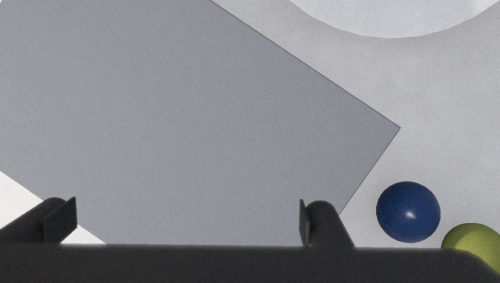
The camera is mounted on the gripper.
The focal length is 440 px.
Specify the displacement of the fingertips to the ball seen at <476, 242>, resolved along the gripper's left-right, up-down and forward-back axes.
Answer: Move 160 mm to the right, 56 mm down and 109 mm forward.
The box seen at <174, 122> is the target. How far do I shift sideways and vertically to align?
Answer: Shift it 22 mm to the left and 19 mm up.
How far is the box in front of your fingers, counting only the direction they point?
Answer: The box: 99 mm.
